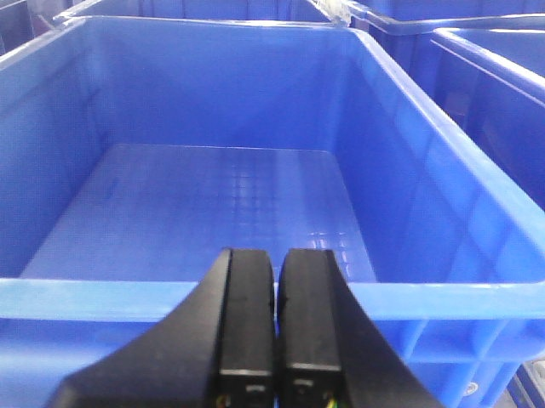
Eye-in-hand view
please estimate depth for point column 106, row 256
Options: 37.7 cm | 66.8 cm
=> 37.7 cm
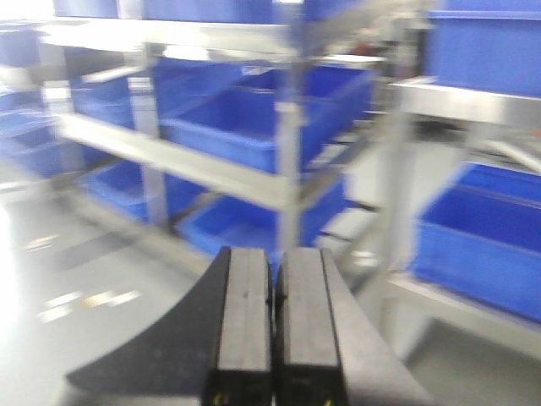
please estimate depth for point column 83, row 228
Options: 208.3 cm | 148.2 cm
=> 208.3 cm
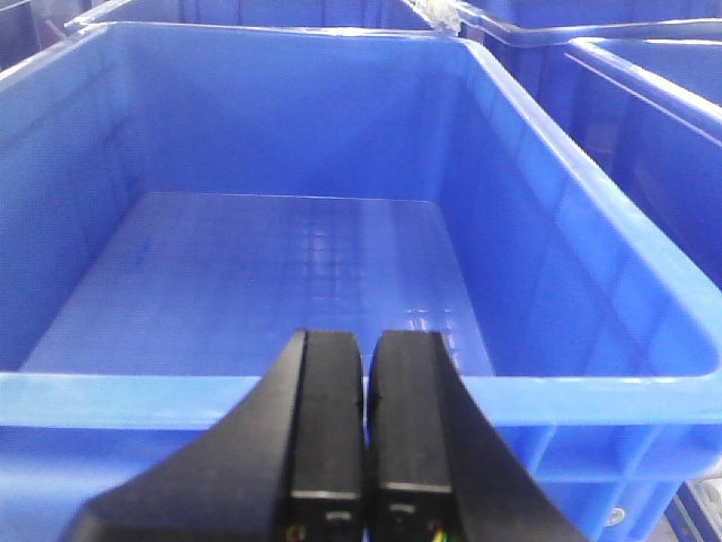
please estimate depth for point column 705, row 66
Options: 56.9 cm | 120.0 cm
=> 56.9 cm
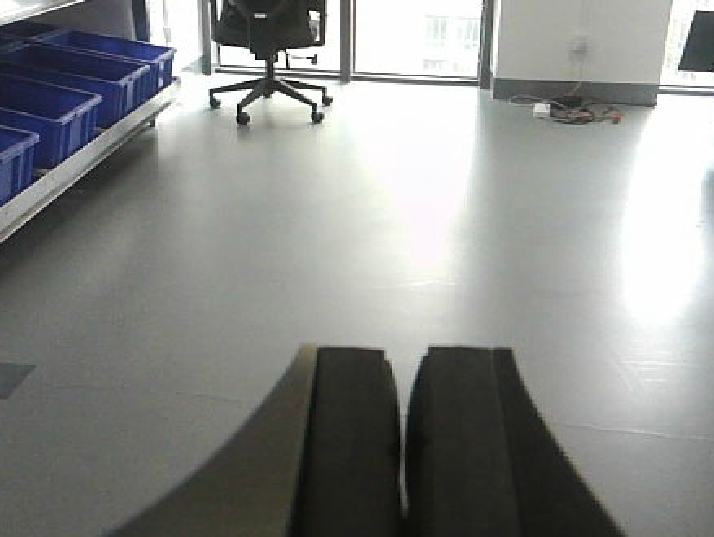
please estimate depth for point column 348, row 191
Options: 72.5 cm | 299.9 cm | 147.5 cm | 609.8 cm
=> 299.9 cm
